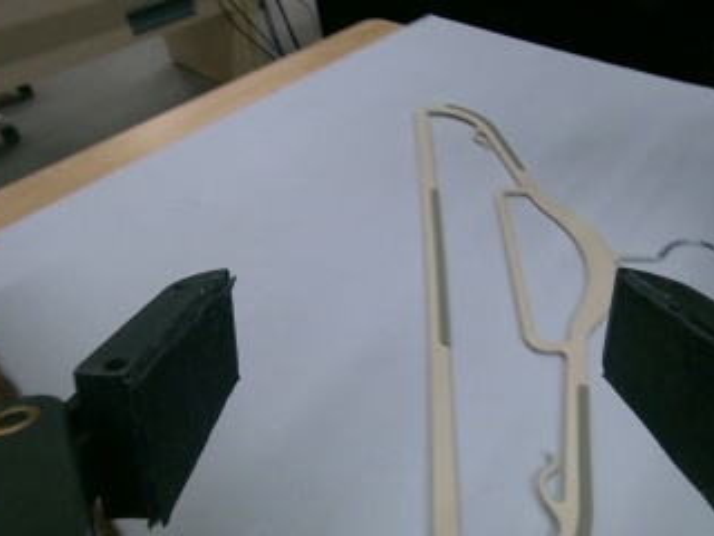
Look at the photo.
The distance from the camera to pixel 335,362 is 28 cm.
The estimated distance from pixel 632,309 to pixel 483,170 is 33 cm.
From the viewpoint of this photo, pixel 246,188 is 40 cm away.
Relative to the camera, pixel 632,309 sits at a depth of 9 cm.
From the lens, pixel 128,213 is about 39 cm away.
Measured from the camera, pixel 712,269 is 31 cm away.
